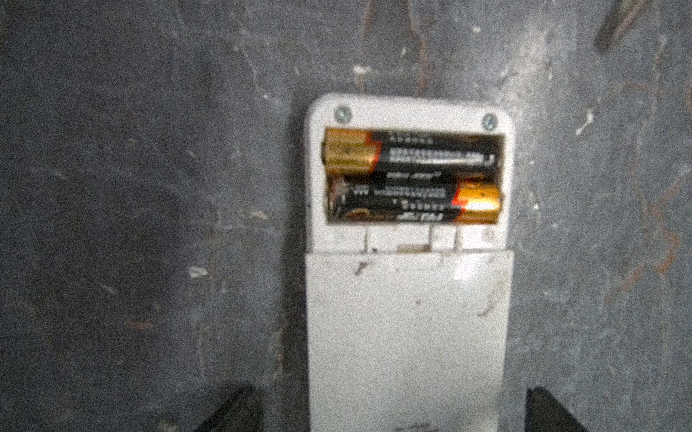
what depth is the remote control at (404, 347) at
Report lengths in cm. Maybe 8.0 centimetres.
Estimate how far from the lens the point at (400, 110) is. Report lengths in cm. About 7.5 centimetres.
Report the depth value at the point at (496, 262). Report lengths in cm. The depth is 7.8 centimetres.
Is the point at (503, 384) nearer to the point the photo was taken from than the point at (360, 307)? no
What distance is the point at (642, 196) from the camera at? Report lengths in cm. Its depth is about 9.2 centimetres.
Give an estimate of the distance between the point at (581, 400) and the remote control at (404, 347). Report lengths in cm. About 8.2 centimetres.
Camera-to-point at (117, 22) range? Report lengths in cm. I'd say 8.4 centimetres.
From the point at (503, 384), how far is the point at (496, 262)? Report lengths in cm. About 5.2 centimetres apart.
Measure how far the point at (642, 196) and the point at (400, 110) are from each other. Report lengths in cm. Roughly 9.0 centimetres in a straight line.
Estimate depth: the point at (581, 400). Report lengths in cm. Depth: 10.3 centimetres.
